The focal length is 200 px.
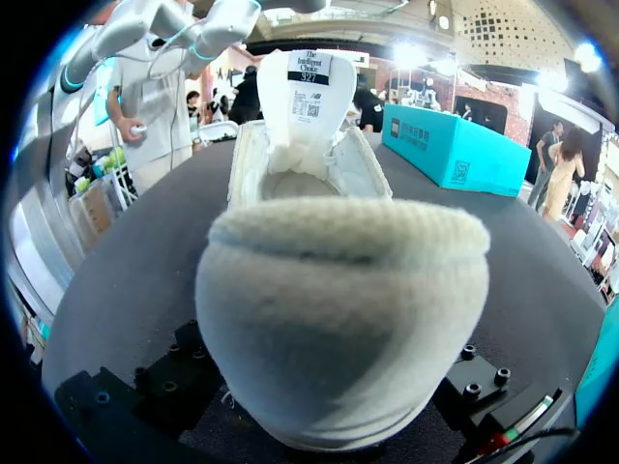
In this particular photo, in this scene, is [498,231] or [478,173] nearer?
[498,231]

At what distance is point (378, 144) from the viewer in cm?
58.3

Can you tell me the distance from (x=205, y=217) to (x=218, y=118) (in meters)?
4.287

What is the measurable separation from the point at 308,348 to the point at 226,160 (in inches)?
20.53

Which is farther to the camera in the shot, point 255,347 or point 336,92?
point 336,92

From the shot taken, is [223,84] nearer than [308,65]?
No

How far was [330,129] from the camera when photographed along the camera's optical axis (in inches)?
5.16

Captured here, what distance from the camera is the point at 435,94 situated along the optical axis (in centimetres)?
302.0

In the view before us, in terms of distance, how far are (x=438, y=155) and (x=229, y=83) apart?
463.7 centimetres

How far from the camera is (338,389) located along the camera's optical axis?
3.9 centimetres

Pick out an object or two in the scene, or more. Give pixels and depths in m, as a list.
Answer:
- tongue (305, 97): 0.119 m

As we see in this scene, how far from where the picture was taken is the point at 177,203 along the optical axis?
0.278 meters

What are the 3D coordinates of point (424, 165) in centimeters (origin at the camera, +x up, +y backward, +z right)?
(15.3, -37.7, 21.5)

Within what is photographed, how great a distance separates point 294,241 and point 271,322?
1.8 centimetres

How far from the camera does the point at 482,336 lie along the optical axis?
11.2cm

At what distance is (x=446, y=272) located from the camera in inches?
1.61

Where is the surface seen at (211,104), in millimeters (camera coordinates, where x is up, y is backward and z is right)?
(2743, -3067, -2308)

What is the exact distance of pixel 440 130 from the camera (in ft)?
0.978
